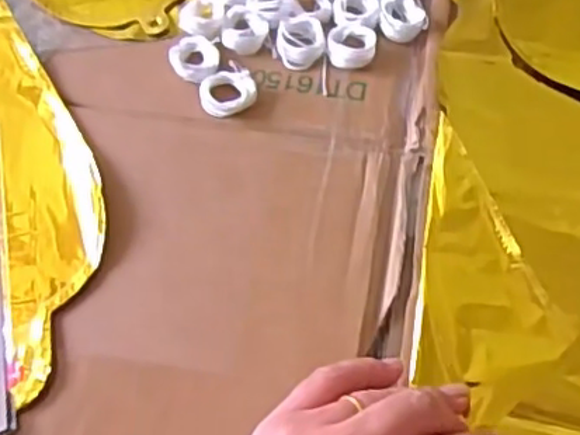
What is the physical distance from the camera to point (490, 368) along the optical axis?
353 millimetres

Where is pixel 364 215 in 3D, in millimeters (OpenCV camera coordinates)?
(37, -2, 398)

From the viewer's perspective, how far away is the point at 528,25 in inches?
16.77

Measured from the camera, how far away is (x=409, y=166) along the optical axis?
409mm

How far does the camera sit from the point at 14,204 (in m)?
0.413

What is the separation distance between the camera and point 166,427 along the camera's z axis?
36.6cm

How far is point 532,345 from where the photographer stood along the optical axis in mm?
355

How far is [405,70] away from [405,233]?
3.96 inches

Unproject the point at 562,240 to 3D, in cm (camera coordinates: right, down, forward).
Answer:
(13.0, 1.0, 38.1)

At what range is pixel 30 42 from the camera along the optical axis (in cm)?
46.9

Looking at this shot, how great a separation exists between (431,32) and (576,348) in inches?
7.62

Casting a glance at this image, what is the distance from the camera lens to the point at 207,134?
423 millimetres

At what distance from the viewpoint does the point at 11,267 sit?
1.311 ft

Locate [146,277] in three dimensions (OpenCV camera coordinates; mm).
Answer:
(-68, 27, 390)
